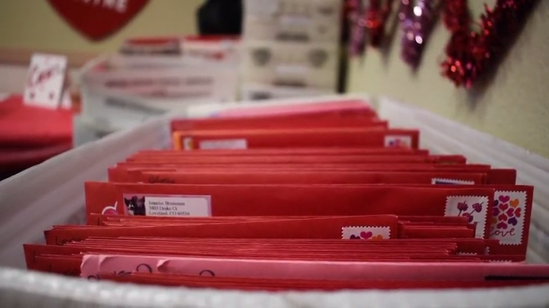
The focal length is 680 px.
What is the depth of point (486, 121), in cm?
43.3
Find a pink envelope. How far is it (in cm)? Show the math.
Position in the image: (297, 109)
Opposite edges: (215, 115), (367, 104)
Size in pixels = sqrt((367 - 215)**2 + (115 - 104)**2) = 152 px
Real size ~ 12.7 cm
Distance = focal length * real size / size in pixels = 680 * 12.7 / 152 = 56.8 cm
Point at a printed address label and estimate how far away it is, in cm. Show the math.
Position in the image: (178, 206)
Opposite edges: (145, 206), (210, 206)
Size in pixels = 210 - 145 = 65 px
Real size ~ 3.6 cm
Distance = focal length * real size / size in pixels = 680 * 3.6 / 65 = 37.7 cm
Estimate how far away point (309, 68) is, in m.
0.780
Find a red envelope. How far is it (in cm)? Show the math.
Position in the image: (297, 138)
Opposite edges: (174, 140), (418, 138)
Size in pixels = sqrt((418 - 174)**2 + (140 - 138)**2) = 244 px
Real size ~ 17.0 cm
Distance = focal length * real size / size in pixels = 680 * 17.0 / 244 = 47.4 cm
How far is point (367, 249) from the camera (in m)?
0.338
